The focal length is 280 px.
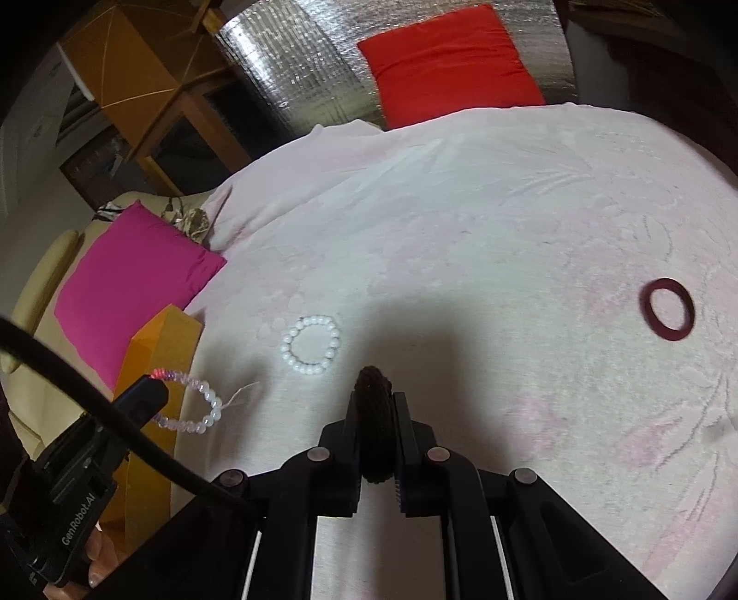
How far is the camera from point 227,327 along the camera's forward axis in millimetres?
334

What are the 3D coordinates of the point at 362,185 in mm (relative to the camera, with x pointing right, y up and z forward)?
(-17, 210, 389)

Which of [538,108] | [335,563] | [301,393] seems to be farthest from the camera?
[538,108]

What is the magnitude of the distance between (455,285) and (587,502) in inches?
7.01

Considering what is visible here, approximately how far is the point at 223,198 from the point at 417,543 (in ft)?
2.263

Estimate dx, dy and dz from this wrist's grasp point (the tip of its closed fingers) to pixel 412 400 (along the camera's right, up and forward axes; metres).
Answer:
(0.024, -0.012, 0.050)

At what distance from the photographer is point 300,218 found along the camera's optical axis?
0.424m

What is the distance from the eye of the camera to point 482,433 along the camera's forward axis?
14.7 centimetres

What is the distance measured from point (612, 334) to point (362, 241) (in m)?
0.251

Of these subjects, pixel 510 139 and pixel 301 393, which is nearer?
pixel 301 393

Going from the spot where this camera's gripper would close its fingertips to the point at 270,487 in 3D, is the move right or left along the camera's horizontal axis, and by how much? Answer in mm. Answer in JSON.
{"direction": "left", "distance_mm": 30}

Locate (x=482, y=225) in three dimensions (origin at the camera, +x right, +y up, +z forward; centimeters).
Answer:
(9.8, 9.0, 23.2)

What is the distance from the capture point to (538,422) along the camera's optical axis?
134mm

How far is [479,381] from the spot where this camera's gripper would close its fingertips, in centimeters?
7.3

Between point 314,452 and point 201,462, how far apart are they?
9.59 inches

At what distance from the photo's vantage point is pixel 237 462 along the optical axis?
0.694 feet

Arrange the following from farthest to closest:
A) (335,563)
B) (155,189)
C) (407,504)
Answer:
(155,189) → (335,563) → (407,504)

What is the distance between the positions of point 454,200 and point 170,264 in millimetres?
522

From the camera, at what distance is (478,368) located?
169 millimetres

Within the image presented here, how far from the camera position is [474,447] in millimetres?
144

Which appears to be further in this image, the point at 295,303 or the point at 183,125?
the point at 183,125

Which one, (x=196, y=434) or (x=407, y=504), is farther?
(x=196, y=434)

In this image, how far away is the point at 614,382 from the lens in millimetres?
121

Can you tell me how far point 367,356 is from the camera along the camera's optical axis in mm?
216

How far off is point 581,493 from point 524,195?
25.7cm

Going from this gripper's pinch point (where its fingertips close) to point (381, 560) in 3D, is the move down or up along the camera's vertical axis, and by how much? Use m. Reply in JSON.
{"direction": "down", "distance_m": 0.103}

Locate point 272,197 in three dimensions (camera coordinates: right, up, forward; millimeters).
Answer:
(-201, 254, 497)
